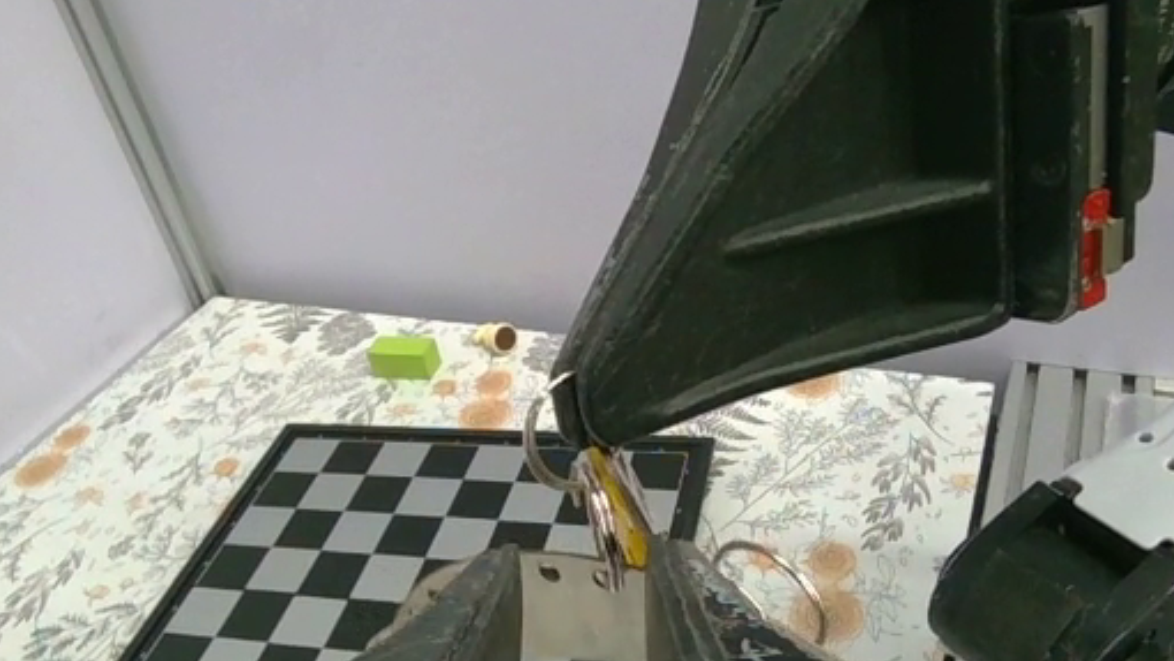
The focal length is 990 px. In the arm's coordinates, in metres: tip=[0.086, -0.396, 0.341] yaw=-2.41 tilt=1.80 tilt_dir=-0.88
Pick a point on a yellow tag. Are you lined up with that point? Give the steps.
Yellow tag: pixel (604, 466)
Where the gripper would land, going straight down: below the picture
Offset right in the picture ≈ 0.005 m
Offset up in the picture ≈ 0.014 m
Picture right, in the arm's axes = (cos(yaw), sin(yaw)) = (cos(-2.41), sin(-2.41)) = (-0.744, -0.668)
Picture up, in the arm's axes = (-sin(yaw), cos(yaw)) = (0.668, -0.744)
Move = offset right × picture right + offset up × picture up = 0.005 × (-0.744, -0.668) + 0.014 × (0.668, -0.744) = (0.006, -0.014) m
Target = tip + move = (0.086, -0.396) + (0.006, -0.014) = (0.092, -0.410) m
Length of the move = √(0.006² + (-0.014)²) = 0.015 m
Lined up (within 0.02 m)? 0.015 < 0.02, so yes
